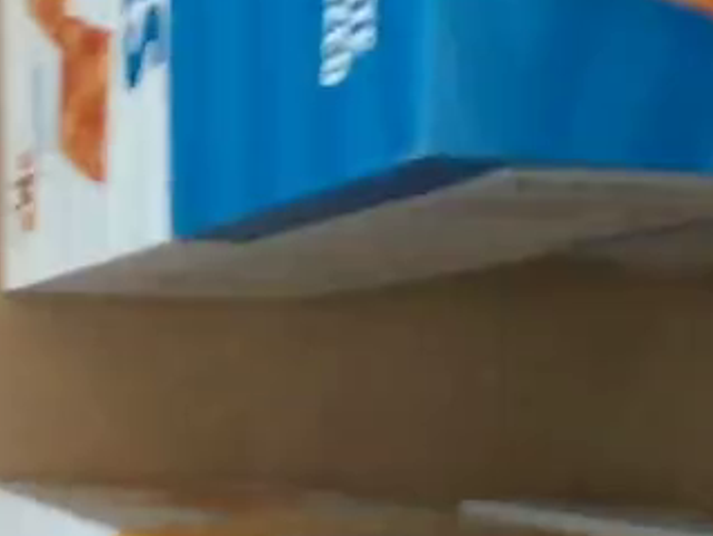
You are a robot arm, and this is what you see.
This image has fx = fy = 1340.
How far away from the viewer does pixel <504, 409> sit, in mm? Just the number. 367
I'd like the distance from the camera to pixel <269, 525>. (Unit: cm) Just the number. 20.0
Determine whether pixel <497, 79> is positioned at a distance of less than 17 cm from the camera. Yes
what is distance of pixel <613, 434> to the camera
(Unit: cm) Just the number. 38.1
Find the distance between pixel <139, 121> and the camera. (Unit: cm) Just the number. 21.2
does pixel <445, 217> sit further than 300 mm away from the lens No
